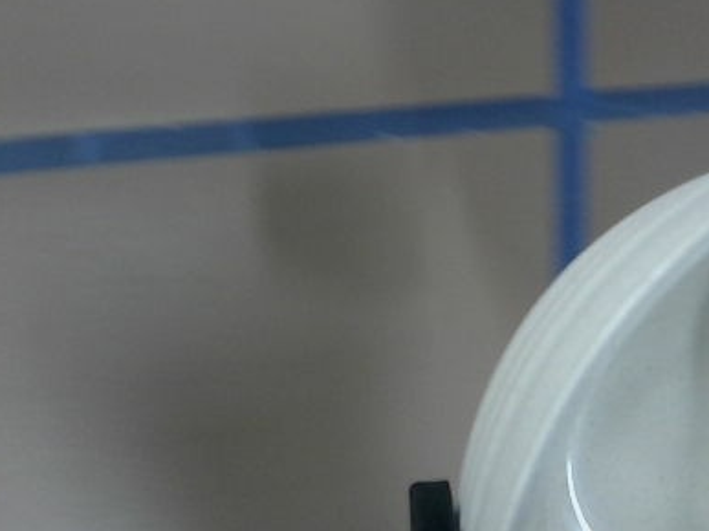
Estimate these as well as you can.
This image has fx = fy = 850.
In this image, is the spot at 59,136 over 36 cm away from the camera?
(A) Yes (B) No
(B)
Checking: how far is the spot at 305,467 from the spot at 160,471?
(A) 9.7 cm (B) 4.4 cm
(B)
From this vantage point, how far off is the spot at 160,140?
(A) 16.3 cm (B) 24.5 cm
(B)
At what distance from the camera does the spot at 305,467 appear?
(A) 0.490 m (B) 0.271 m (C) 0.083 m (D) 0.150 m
(B)
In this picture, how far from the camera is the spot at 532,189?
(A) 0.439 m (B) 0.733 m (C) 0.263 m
(C)
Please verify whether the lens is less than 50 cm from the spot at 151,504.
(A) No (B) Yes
(B)
